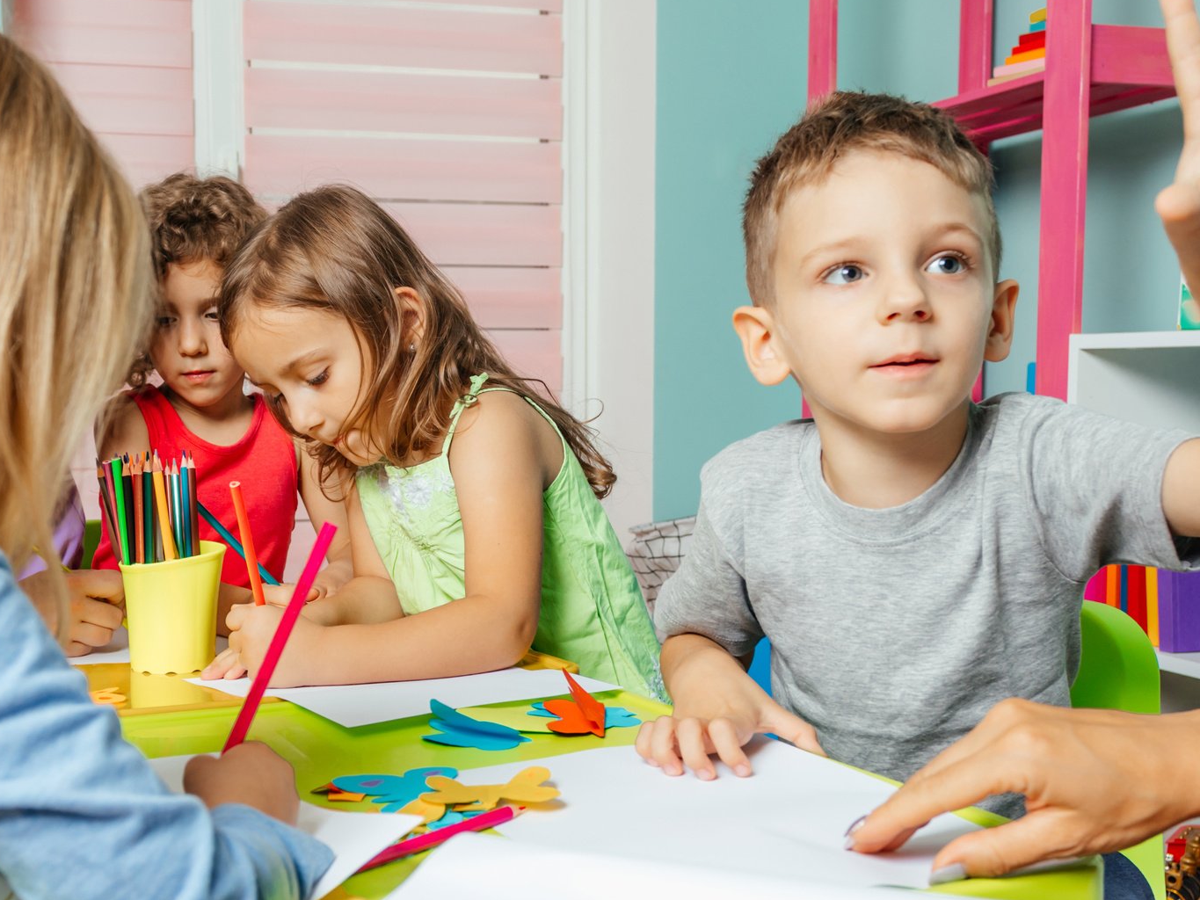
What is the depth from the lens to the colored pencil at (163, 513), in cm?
114.1
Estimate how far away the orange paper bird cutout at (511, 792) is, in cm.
73.2
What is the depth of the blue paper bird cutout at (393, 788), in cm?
77.0
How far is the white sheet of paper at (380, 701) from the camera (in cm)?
103.9
